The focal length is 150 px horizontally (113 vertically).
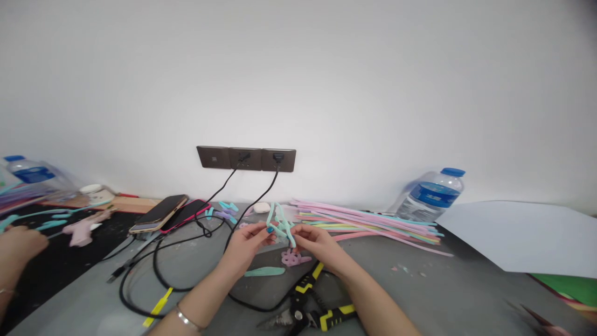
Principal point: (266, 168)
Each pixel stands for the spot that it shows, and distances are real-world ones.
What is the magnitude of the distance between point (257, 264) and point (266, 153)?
1.077 feet

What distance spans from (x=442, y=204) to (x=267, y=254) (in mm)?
423

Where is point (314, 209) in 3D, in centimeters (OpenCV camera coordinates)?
(13.4, 15.4, 41.0)

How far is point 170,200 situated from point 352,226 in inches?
21.60

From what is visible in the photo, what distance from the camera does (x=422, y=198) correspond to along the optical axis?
0.351 meters

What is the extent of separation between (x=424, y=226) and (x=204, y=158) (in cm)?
57.5

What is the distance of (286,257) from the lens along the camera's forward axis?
1.031ft

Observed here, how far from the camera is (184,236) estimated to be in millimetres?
378

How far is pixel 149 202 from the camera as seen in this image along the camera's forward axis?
534mm

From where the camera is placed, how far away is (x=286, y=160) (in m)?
0.369

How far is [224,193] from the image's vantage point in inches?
19.44

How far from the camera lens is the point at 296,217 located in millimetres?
400

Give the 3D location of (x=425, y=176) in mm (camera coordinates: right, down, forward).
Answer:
(391, 24, 360)

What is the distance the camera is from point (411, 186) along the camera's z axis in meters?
0.380

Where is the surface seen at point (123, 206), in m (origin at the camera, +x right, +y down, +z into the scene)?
(-0.498, 0.174, 0.504)

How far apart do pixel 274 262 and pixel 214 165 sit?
1.102 ft

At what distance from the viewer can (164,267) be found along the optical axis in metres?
0.308

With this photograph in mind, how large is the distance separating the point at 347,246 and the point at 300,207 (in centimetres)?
15.6
